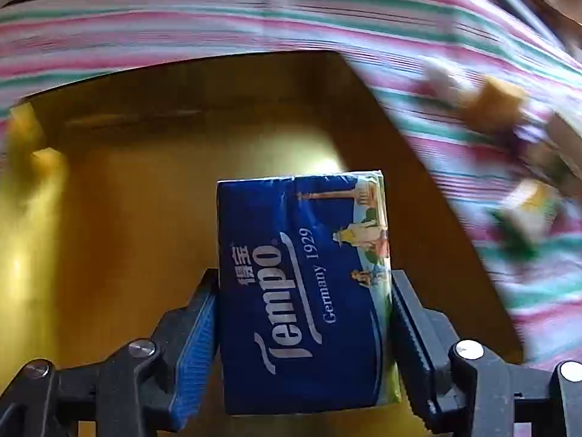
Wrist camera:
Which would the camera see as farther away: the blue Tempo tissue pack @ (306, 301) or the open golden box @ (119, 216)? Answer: the open golden box
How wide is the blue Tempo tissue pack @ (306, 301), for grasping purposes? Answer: 5.0 cm
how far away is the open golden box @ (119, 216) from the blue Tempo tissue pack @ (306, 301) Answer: 18.3 cm
